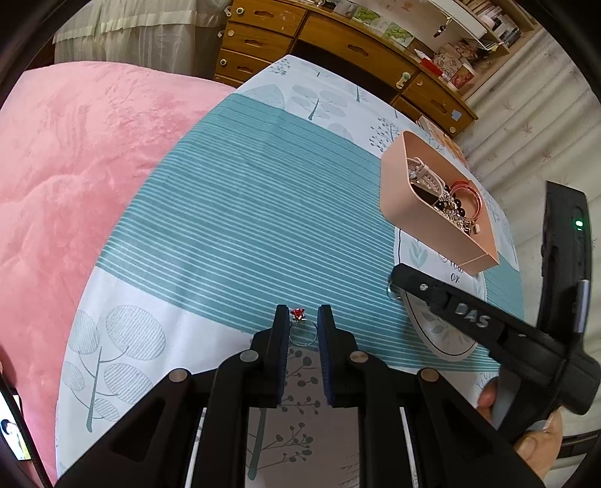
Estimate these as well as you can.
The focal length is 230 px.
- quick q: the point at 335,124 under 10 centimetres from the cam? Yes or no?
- No
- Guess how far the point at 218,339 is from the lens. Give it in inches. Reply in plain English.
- From where the picture was taken, the point at 218,339 is about 5.2 inches away.
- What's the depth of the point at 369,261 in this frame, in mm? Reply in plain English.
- The distance between the lens and the point at 369,261 is 194 millimetres.
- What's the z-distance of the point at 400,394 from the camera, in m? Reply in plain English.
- The distance between the lens and the point at 400,394 is 0.063 metres.
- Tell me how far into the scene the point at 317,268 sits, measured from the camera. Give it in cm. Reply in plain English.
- The distance from the camera to the point at 317,268 is 17.3 centimetres.
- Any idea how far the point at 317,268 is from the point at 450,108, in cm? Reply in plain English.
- Going straight from the point at 317,268 to the point at 450,108 covers 105.6 centimetres.
